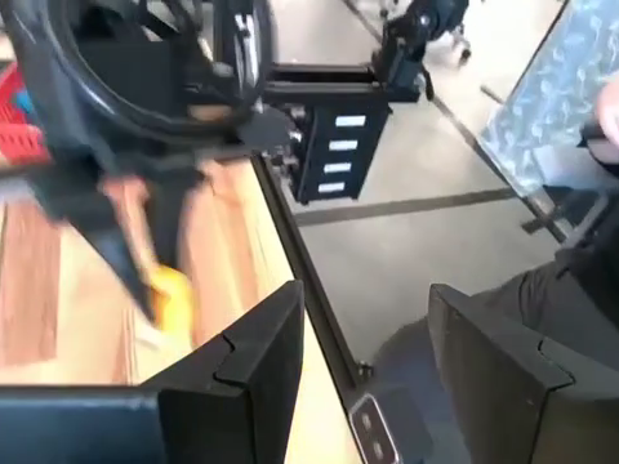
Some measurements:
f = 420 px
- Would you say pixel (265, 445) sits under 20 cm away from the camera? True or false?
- True.
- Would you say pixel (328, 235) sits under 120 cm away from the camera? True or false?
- False.
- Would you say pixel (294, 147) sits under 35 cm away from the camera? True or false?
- False.
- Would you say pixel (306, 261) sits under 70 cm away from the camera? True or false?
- True.
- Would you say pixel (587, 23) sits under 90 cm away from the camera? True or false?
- False.
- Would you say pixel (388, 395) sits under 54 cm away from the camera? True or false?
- True.
